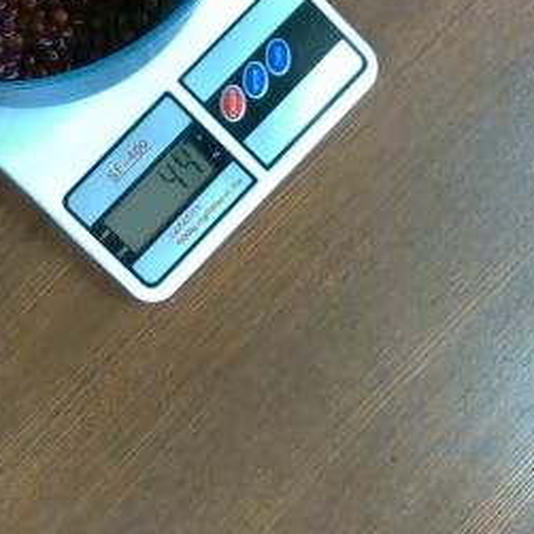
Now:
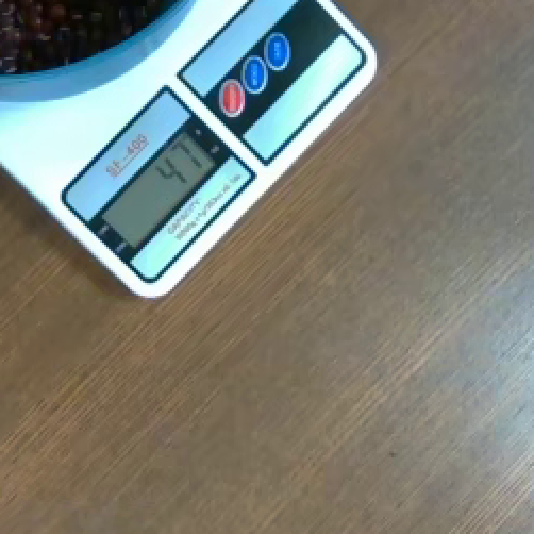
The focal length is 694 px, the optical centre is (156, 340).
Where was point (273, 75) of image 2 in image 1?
[274, 80]
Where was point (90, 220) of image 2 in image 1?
[92, 225]
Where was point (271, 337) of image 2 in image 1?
[272, 341]
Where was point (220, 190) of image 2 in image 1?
[221, 195]
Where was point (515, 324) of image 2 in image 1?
[517, 328]
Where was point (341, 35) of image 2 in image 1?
[342, 40]
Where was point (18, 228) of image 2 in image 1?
[19, 233]
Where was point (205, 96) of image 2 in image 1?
[206, 101]
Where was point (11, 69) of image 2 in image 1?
[13, 75]
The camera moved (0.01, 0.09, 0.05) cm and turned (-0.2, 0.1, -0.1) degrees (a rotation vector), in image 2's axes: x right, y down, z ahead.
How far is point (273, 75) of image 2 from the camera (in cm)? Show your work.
Same point in image 1: (274, 80)
Lens distortion: small
Corrected for the turn = (274, 80) rotated by (0.2, -0.1, 0.1) degrees = (273, 78)
Shift in y = 78 − 75 = 3 px, too small to triangulate
Estimated depth ≈ 30.3 cm
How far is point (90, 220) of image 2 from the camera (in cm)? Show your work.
Same point in image 1: (92, 225)
Lens distortion: small
Corrected for the turn = (92, 225) rotated by (0.2, -0.1, 0.1) degrees = (91, 222)
Shift in y = 222 − 220 = 2 px, too small to triangulate
Estimated depth ≈ 29.9 cm
